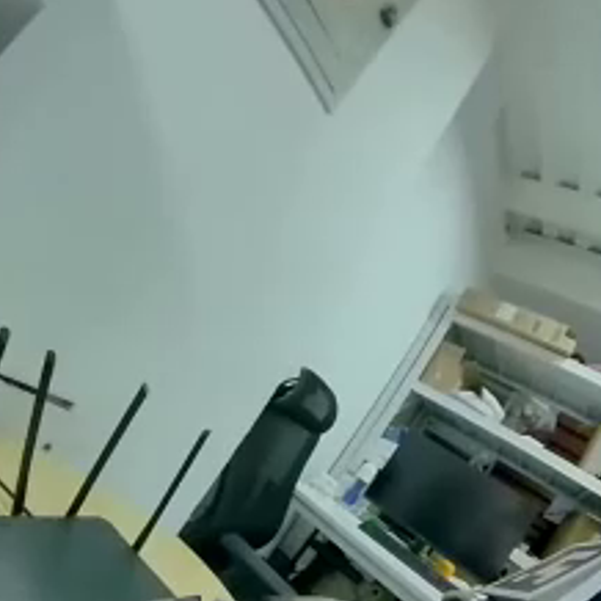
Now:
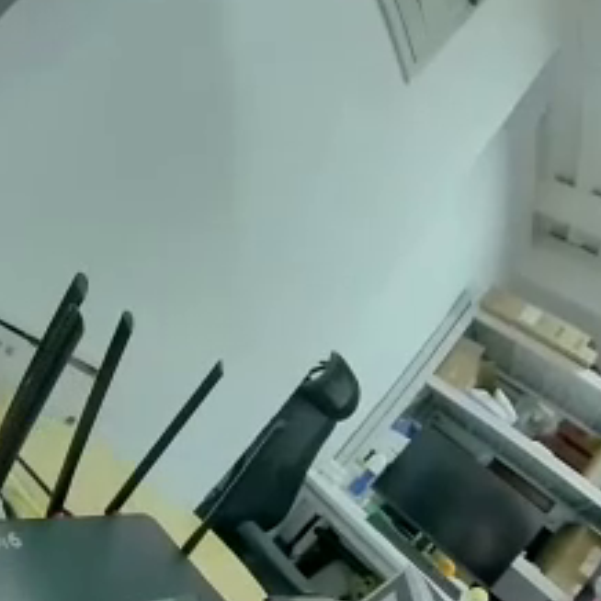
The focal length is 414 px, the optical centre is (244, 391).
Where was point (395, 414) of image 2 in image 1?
[384, 423]
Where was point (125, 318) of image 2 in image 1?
[49, 354]
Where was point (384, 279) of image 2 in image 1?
[339, 295]
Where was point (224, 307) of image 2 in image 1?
[179, 337]
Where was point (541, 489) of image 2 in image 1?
[541, 483]
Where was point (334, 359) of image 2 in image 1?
[305, 375]
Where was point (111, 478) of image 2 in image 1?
[70, 486]
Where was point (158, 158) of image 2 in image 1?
[98, 216]
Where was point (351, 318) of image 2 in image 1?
[311, 335]
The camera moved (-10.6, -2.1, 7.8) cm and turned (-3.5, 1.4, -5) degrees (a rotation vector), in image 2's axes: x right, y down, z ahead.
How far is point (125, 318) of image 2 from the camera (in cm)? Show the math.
In image 1: (49, 354)
Lens distortion: too large to triangulate
Depth by eye ≈ 29.3 cm
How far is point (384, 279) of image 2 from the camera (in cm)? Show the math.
In image 1: (339, 295)
Lens distortion: too large to triangulate
Depth by eye ≈ 106.1 cm
